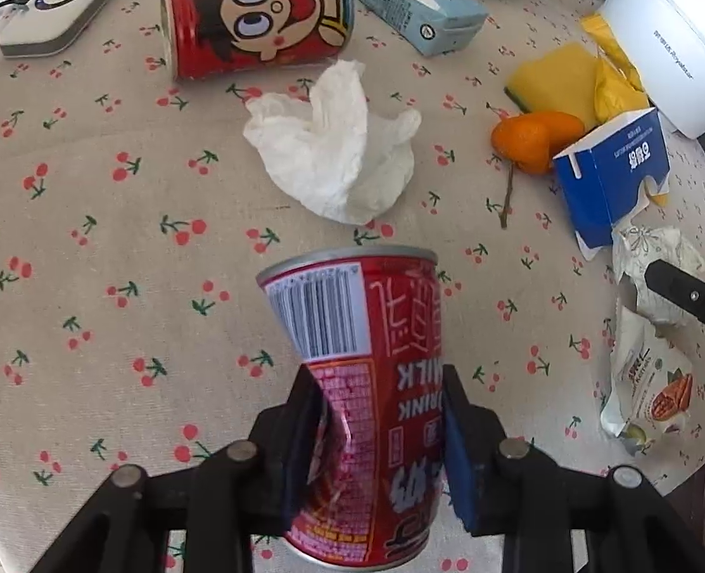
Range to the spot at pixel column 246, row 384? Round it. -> 0.13 meters.
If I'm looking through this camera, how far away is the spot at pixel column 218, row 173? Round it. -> 0.15 meters.
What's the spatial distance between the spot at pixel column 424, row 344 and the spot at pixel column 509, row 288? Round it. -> 0.10 meters.
